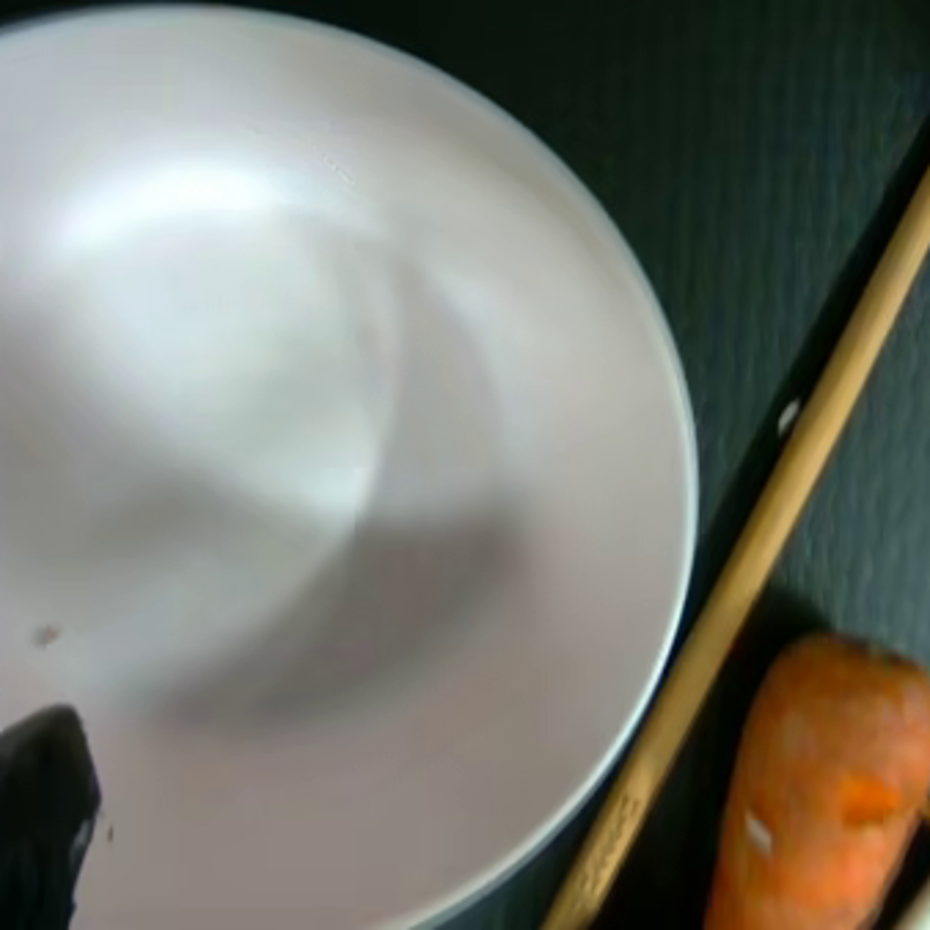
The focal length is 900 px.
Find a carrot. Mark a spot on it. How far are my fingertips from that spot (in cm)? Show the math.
Where the fingertips would meet: at (524, 753), depth ≈ 9.5 cm
Carrot: at (846, 725), depth ≈ 15.4 cm
Forward = object depth - fingertip depth = 15.4 - 9.5 = 5.9 cm
Right of the fingertips ≈ 5.5 cm
Down from the fingertips ≈ 1.6 cm
Distance = sqrt(forward^2 + right^2 + down^2) = sqrt(5.9^2 + 5.5^2 + 1.6^2) = 8.2 cm
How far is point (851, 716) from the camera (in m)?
0.154
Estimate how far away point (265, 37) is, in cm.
14.2
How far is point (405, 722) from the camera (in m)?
0.167
